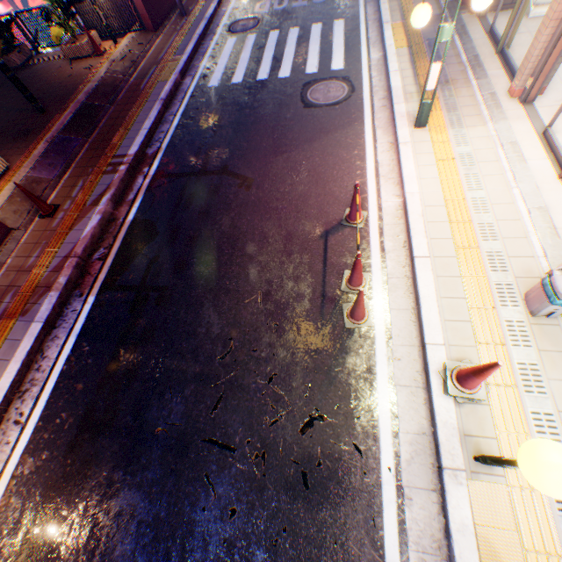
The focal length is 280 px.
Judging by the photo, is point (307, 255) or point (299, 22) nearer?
point (307, 255)

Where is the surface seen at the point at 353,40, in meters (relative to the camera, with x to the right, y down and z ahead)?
(2.19, -7.27, 8.51)

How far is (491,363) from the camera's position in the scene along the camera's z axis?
2.70 m

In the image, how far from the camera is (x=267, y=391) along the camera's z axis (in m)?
3.96

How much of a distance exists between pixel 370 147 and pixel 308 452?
5.87 meters

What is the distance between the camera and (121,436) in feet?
13.1

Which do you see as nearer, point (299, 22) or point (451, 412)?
point (451, 412)

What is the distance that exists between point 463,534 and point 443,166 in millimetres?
5320

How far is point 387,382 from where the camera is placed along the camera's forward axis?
376 centimetres

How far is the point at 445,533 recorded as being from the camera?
9.58ft

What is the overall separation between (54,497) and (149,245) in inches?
163

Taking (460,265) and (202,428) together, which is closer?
(202,428)

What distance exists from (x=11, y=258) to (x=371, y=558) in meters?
8.03

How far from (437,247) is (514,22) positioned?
587 centimetres

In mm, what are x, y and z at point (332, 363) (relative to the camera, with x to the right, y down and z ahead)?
(731, 1169, 4000)

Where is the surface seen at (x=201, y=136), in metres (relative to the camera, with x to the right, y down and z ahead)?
(-2.08, -3.78, 7.36)

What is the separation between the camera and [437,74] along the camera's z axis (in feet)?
16.2

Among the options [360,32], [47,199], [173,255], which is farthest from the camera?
[360,32]

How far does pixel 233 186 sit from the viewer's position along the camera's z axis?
20.3ft

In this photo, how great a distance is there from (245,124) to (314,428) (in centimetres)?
715

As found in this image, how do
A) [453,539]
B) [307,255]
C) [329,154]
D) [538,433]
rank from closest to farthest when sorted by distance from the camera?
[453,539] → [538,433] → [307,255] → [329,154]

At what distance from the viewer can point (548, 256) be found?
400cm

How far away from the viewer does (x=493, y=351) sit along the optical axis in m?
3.53
